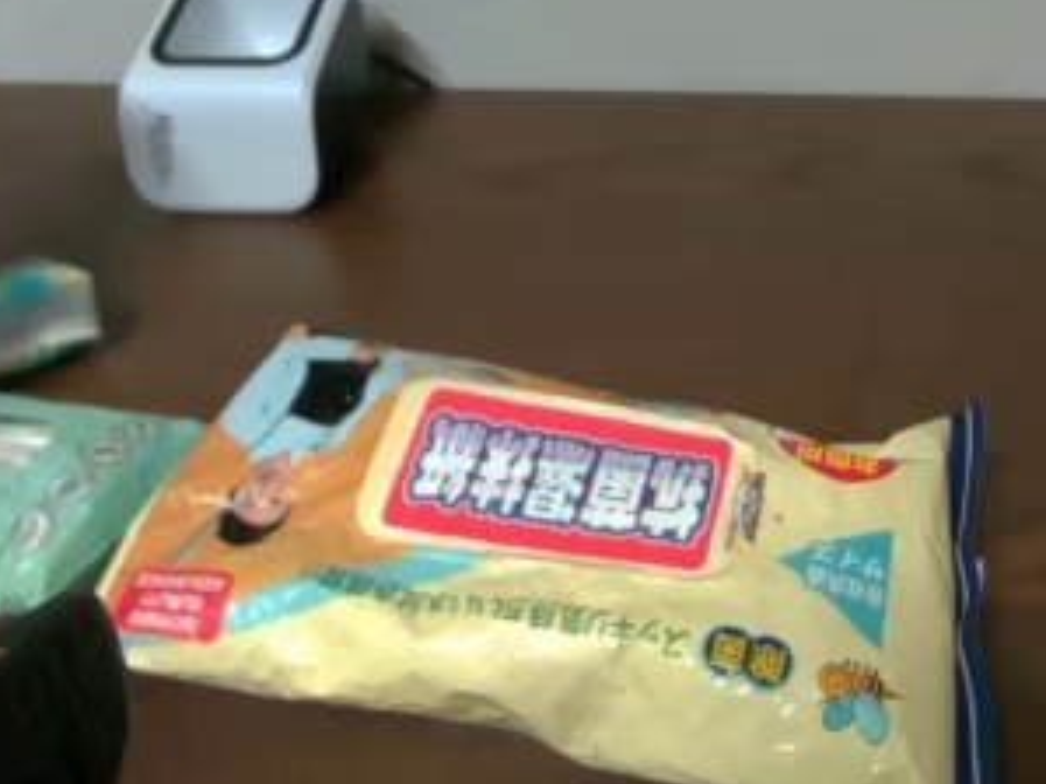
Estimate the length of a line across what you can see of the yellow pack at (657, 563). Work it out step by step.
Actual span ≈ 20.0 cm
Edge pixels: (195, 445), (978, 645)
Apparent span = √((978 − 195)² + (645 − 445)²) = 808 px
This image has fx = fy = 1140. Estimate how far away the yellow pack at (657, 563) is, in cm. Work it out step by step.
Depth = focal length × actual span / apparent span = 1140 × 20.0 / 808 = 28.2 cm
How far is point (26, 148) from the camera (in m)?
0.563
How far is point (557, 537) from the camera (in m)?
0.269
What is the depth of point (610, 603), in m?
0.251
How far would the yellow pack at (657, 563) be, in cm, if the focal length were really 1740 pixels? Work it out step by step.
Depth = focal length × actual span / apparent span = 1740 × 20.0 / 808 = 43.1 cm
